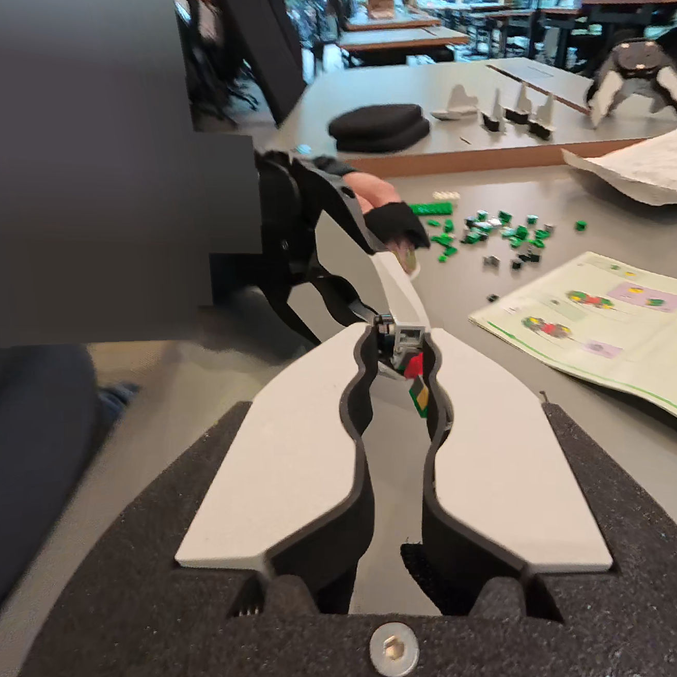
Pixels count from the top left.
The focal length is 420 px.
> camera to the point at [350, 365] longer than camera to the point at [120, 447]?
No.
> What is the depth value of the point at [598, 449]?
Its depth is about 7 centimeters.
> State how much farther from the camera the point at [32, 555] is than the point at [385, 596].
Estimated 5 centimeters.
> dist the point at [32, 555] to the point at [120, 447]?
Somewhere around 7 centimeters.
